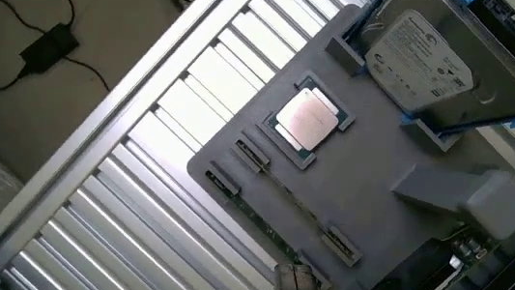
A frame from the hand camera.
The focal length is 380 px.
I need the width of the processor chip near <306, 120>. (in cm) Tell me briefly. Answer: The width across the processor chip near <306, 120> works out to 5 centimeters.
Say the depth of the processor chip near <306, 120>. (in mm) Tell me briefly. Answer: In camera coordinates, the processor chip near <306, 120> has a depth of 318 millimeters.
